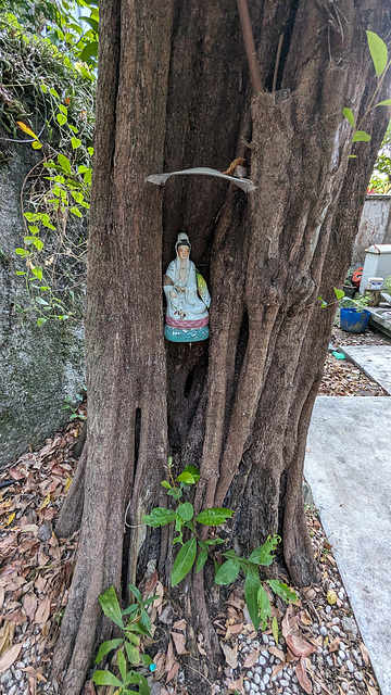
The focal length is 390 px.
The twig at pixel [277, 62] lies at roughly 0.760 m from the camera.
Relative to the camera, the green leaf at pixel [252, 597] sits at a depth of 0.871 m.
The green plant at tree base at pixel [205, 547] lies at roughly 0.961 m from the camera.
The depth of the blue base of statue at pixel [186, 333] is 0.911 m.
